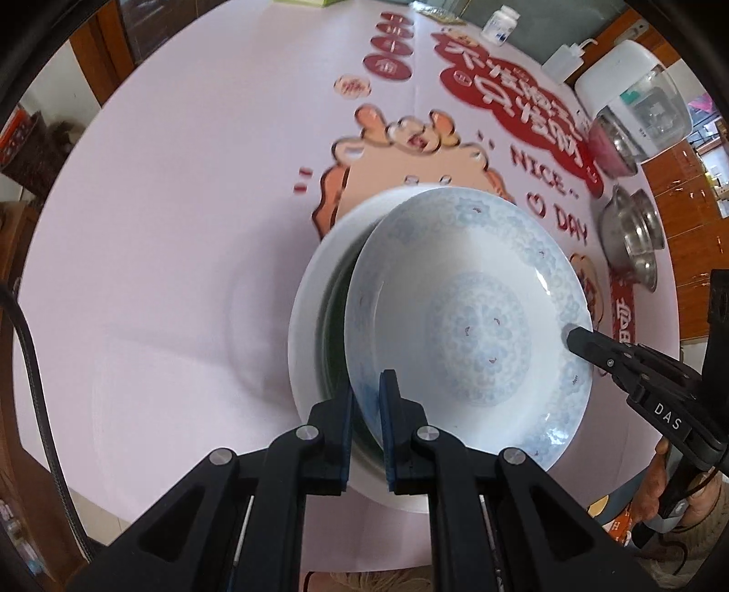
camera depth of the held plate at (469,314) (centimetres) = 16
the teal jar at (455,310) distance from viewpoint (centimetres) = no teal jar in view
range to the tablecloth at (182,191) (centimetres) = 16
